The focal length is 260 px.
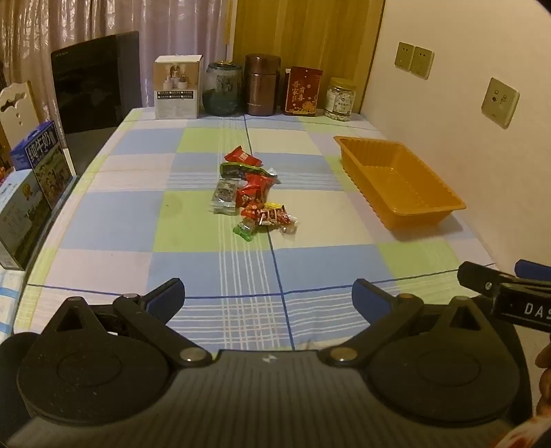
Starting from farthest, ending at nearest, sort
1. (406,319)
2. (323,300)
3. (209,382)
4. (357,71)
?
(357,71), (323,300), (406,319), (209,382)

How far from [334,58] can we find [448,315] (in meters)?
0.926

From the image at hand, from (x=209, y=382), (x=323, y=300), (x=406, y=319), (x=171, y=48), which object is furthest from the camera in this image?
(x=171, y=48)

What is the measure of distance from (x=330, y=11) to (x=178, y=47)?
3.516ft

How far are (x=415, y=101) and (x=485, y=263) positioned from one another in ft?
1.616

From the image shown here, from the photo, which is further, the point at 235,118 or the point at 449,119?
the point at 235,118

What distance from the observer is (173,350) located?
60 millimetres

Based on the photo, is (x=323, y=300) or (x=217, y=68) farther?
(x=217, y=68)

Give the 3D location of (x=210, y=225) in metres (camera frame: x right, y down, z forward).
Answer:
(-0.091, 0.012, 0.403)

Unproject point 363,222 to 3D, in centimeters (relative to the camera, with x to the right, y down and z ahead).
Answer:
(17.1, 0.8, 44.3)

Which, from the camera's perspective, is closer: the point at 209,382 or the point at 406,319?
the point at 209,382

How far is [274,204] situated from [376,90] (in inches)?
26.94

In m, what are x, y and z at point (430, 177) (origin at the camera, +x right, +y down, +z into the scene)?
(0.370, -0.092, 0.498)

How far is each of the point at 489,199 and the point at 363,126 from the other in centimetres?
51.8

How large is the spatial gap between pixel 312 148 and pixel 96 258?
0.544 m

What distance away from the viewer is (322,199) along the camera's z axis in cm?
48.3

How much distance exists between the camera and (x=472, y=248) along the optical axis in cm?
41.7

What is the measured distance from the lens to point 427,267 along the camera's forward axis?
371mm

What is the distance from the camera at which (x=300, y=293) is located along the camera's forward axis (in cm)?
32.7

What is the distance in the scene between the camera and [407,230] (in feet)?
1.437

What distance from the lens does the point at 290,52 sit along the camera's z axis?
28.71 inches

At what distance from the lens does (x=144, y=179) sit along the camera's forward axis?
0.474 m

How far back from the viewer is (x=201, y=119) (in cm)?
71.4
